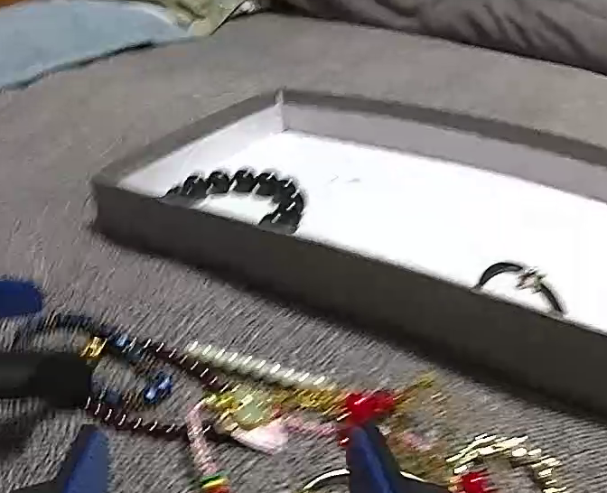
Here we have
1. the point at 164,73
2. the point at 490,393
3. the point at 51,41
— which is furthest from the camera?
the point at 51,41

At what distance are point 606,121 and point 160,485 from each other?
57.9 cm

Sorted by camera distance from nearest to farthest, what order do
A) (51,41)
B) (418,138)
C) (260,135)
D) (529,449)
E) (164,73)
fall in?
(529,449) → (418,138) → (260,135) → (164,73) → (51,41)

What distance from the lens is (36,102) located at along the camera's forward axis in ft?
1.817

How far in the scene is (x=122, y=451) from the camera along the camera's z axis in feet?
0.519

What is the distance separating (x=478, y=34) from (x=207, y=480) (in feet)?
2.856

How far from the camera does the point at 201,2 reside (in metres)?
0.928

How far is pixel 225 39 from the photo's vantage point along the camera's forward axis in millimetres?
846

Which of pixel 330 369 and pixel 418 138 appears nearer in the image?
pixel 330 369

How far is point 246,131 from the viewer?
0.400 m

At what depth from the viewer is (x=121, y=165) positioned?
0.310 meters

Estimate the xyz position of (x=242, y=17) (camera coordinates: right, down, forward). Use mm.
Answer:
(-108, -455, 1033)

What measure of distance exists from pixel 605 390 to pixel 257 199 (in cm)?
21.9

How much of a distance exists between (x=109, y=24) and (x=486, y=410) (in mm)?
804

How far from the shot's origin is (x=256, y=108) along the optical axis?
0.407 meters

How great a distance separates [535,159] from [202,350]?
0.830 feet

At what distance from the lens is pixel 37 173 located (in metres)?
0.372

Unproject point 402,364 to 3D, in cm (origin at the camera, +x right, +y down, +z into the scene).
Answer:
(3.7, 4.3, 20.0)

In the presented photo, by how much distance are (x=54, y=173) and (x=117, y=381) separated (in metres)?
0.238

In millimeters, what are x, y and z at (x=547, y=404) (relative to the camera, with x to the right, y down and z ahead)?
(90, 54, 182)

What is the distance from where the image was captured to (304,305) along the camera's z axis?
0.765 feet

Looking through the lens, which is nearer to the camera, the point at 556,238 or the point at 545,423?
the point at 545,423

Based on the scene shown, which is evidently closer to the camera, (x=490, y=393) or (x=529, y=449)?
(x=529, y=449)
